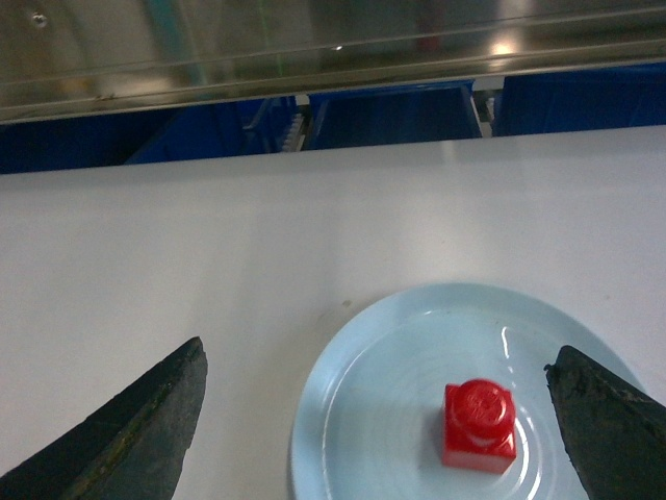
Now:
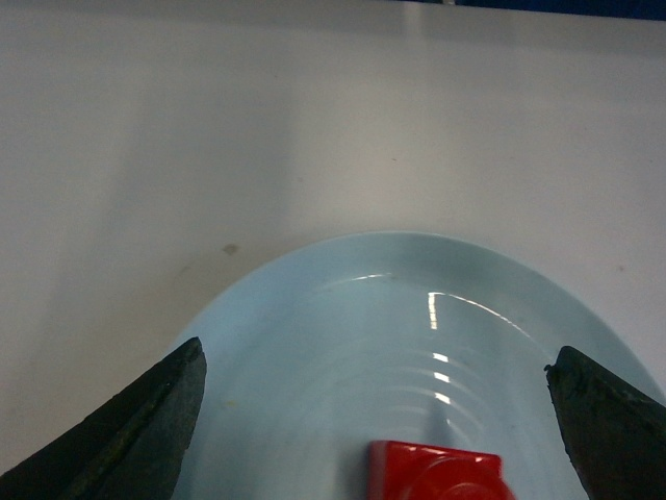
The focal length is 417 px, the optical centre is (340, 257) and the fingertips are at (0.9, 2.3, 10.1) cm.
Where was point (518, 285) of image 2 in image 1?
[530, 310]
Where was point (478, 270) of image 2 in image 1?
[502, 302]
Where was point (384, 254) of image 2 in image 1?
[439, 297]
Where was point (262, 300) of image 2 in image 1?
[369, 329]
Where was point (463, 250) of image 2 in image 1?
[491, 290]
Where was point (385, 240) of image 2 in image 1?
[438, 288]
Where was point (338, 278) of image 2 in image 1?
[413, 314]
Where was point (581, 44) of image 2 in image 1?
[569, 152]
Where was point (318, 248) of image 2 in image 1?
[397, 297]
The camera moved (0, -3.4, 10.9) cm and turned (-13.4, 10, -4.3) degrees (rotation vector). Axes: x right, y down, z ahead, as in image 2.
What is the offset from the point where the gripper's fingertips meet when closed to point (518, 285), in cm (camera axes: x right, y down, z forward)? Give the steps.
In image 1: (530, 310)
Lens distortion: small
Without the rotation = (530, 310) rotated by (13.4, -10, 4.3) degrees = (446, 222)
Disparity in x = 446 − 518 = -72 px
Pixels from centre = 446 − 340 = 106 px
Depth = (focal length × move right − pixels from centre × move ahead) ÷ disparity = (417 × 0 − 106 × 10.9) ÷ (-72) = (0 − 1155.4) ÷ (-72) = -1155.4 ÷ (-72) = 16.0 cm
Right of the camera = (x − centre x) × depth ÷ focal length = (518 − 340) × 16.0 ÷ 417 = 6.8 cm
Down from the camera = (y − centre y) × depth ÷ focal length = (285 − 257) × 16.0 ÷ 417 = 1.1 cm
Offset = (right, down, depth) − fingertips = (6.8, 1.1, 16.0) − (0.9, 2.3, 10.1) = (5.9, -1.2, 5.9) cm
If I closed now, would that point be between the fingertips? no
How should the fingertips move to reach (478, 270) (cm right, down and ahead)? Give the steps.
In image 1: (502, 302)
Lens distortion: small
Without the rotation = (502, 302) rotated by (13.4, -10, 4.3) degrees = (423, 213)
Disparity in y = 213 − 270 = -57 px
Pixels from centre = 213 − 257 = -44 px
Depth = (focal length × move down − pixels from centre × move ahead) ÷ disparity = (417 × (-3.4) − (-44) × 10.9) ÷ (-57) = (-1417.8 − (-479.6)) ÷ (-57) = -938.2 ÷ (-57) = 16.5 cm
Right of the camera = (x − centre x) × depth ÷ focal length = (478 − 340) × 16.5 ÷ 417 = 5.5 cm
Down from the camera = (y − centre y) × depth ÷ focal length = (270 − 257) × 16.5 ÷ 417 = 0.5 cm
Offset = (right, down, depth) − fingertips = (5.5, 0.5, 16.5) − (0.9, 2.3, 10.1) = (4.6, -1.8, 6.4) cm
If I closed now, would that point be between the fingertips? no
